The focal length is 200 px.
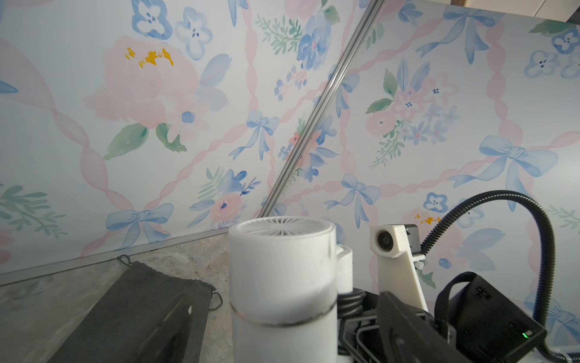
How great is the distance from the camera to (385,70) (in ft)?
2.29

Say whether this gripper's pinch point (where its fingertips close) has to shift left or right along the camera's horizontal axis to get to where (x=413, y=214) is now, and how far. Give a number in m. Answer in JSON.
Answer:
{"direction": "right", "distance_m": 0.413}

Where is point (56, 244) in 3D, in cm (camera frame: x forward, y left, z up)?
(39.1, 44.5, -10.7)

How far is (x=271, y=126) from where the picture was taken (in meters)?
0.68

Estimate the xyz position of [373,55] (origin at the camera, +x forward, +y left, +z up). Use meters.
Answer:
(0.717, -0.312, 0.428)

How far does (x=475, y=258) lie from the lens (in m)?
0.57

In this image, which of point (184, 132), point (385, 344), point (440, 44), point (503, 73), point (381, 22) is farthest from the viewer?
point (381, 22)

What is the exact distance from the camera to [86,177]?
1.233 ft

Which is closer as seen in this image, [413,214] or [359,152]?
[413,214]

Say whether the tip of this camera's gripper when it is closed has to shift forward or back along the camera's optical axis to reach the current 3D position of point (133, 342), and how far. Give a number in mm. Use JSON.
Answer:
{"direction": "back", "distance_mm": 30}

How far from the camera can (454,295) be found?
8.08 inches

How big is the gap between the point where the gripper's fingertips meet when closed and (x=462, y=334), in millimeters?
208

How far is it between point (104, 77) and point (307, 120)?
0.63 m

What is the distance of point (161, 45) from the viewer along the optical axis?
14.02 inches

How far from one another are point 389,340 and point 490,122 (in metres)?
0.74

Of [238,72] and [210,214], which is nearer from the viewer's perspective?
[238,72]

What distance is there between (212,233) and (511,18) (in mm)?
1035

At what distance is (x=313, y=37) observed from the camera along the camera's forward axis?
1.992 feet

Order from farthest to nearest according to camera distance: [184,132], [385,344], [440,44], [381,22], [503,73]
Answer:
[381,22] → [440,44] → [503,73] → [184,132] → [385,344]

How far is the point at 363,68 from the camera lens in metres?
0.73

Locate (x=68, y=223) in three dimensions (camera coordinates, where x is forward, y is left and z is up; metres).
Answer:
(0.390, 0.420, -0.069)

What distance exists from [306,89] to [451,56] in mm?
437

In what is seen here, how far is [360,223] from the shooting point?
29.14 inches

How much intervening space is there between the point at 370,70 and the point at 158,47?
2.165ft

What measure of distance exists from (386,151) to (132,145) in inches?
28.14

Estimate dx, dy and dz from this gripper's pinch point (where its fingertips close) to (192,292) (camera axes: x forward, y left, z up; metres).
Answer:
(0.363, 0.210, -0.176)

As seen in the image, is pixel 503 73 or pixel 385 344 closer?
pixel 385 344
